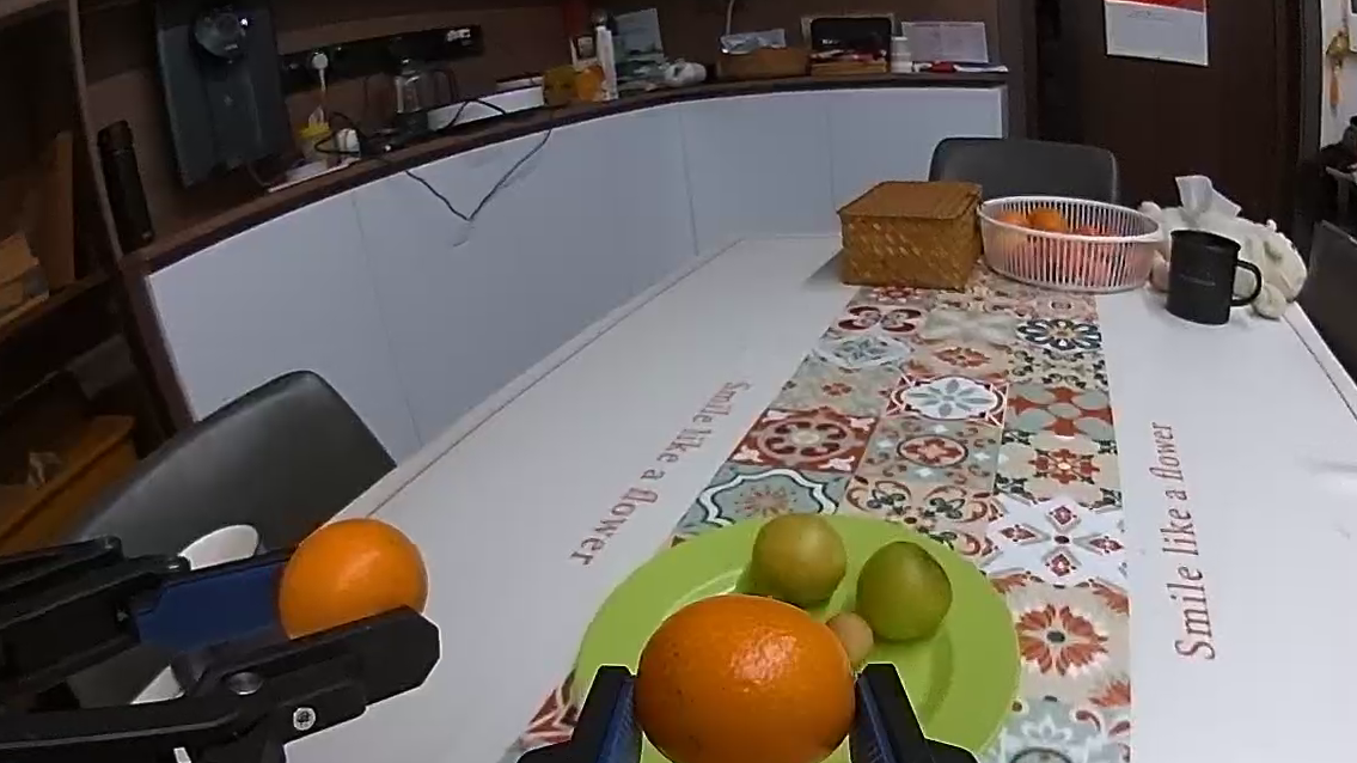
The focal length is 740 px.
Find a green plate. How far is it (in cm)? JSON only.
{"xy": [963, 676], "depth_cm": 33.6}
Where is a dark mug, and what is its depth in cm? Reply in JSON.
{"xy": [1202, 270], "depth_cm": 70.0}
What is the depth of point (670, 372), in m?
0.720
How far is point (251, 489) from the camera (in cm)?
53.2
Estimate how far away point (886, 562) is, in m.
0.359
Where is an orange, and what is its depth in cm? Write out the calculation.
Position in the image: (744, 687)
Opposite edges: (635, 687), (853, 687)
Size in pixels = 853 - 635 = 218 px
True size ≈ 3.4 cm
Depth = focal length × true size / size in pixels = 740 × 3.4 / 218 = 11.5 cm
